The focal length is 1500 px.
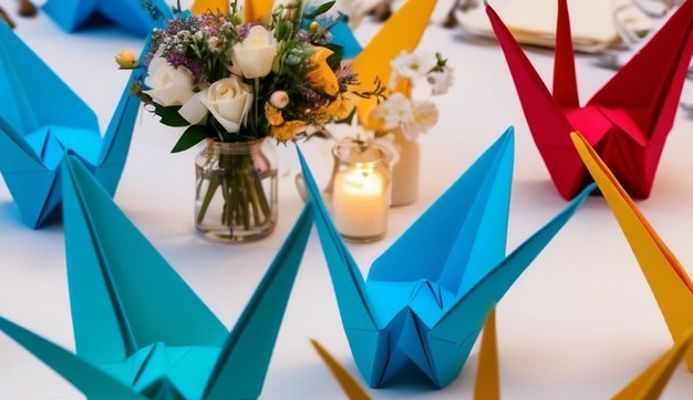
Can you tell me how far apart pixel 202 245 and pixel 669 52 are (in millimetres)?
757

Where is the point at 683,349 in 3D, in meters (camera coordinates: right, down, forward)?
(0.28, 0.13, 1.29)

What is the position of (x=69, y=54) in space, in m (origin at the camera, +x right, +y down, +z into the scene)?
(-0.51, -0.27, 2.73)

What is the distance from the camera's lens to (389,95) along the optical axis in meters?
2.13

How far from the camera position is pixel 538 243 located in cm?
164

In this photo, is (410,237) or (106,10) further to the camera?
(106,10)

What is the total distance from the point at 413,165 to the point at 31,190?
55 cm

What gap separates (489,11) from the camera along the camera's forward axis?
2183 mm

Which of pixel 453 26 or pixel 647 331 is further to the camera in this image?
pixel 453 26

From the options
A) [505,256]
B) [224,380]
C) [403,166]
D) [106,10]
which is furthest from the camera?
[106,10]

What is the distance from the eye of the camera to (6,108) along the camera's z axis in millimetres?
2177

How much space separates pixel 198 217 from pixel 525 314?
47cm

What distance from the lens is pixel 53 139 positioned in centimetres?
215

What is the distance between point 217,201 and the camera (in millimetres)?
2048

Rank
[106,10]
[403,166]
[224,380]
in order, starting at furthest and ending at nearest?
1. [106,10]
2. [403,166]
3. [224,380]

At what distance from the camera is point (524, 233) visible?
2138 mm

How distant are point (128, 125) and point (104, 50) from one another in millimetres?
695

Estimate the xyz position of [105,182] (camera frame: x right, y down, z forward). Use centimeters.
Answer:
(-34, -3, 212)

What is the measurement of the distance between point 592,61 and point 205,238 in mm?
1036

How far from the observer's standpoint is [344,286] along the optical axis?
170cm

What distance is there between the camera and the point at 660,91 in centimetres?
224

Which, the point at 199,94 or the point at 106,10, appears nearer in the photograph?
the point at 199,94

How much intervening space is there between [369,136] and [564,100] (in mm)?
390
